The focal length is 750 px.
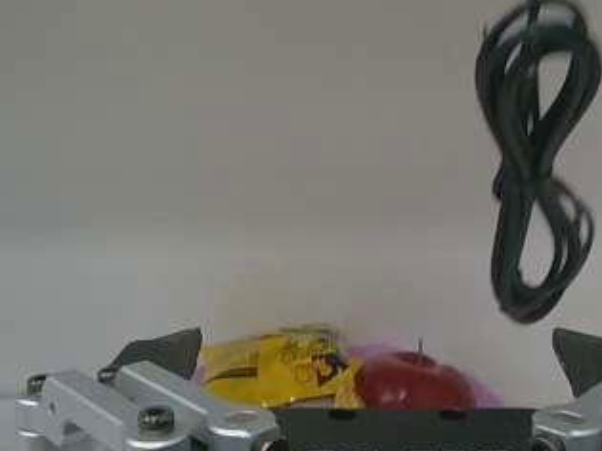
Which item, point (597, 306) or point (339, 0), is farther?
point (597, 306)

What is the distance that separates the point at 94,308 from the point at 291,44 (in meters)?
0.237

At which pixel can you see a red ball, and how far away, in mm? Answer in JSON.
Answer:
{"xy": [400, 383], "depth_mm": 429}

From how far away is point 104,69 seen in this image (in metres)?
0.510

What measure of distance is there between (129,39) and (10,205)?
0.147m

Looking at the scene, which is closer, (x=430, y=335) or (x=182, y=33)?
(x=182, y=33)

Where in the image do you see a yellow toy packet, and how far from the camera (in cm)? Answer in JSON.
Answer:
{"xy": [285, 367], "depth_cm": 45.5}

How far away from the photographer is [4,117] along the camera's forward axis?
0.523 meters

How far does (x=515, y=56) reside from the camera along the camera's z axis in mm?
227

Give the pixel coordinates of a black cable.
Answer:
(539, 159)

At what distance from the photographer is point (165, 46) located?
504 mm

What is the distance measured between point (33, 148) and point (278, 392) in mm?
243

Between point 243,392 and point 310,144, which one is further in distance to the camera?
point 310,144

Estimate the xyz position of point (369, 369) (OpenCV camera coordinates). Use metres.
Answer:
(0.040, 0.083, 0.441)

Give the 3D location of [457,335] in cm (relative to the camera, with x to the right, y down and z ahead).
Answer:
(11.4, 7.9, 54.7)

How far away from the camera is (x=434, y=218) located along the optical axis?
52.6cm

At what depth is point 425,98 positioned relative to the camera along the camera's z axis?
50.4cm

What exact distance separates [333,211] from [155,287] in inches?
5.50

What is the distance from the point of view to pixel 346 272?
53.9 centimetres

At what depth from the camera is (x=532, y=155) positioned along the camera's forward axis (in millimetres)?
253
